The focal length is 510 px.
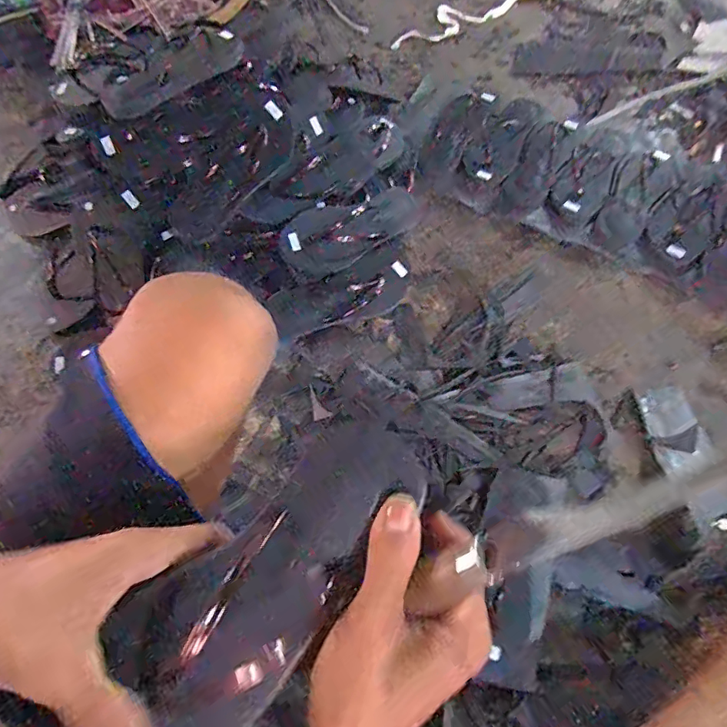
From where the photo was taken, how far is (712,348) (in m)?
0.711

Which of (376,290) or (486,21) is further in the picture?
(486,21)

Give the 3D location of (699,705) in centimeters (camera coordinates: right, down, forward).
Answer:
(32.0, 32.5, 48.1)

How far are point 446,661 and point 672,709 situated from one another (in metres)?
0.390

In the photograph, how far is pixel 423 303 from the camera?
0.775m

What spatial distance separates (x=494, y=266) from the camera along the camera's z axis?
0.794 metres

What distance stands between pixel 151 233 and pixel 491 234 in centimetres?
52.3

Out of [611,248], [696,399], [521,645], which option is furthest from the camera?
[611,248]

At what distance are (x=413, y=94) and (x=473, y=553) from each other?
0.943 m

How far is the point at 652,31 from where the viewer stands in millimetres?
1038

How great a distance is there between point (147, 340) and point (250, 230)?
39.5 centimetres

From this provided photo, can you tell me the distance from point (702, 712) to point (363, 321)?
0.576m

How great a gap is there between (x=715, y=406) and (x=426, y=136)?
2.057ft

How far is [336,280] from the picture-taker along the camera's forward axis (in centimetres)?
74.8

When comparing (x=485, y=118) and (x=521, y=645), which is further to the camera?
(x=485, y=118)

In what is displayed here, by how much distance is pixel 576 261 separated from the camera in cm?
78.2

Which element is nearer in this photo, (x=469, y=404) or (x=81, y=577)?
(x=81, y=577)

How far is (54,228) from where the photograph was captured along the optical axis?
826 mm

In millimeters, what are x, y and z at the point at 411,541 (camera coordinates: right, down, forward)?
(25, 93, 266)

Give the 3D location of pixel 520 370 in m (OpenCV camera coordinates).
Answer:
(0.221, 0.009, 0.711)

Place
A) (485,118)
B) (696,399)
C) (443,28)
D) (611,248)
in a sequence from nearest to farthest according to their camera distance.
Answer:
1. (696,399)
2. (611,248)
3. (485,118)
4. (443,28)

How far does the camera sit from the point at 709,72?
0.954 meters

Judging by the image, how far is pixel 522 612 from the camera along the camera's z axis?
58.4 centimetres
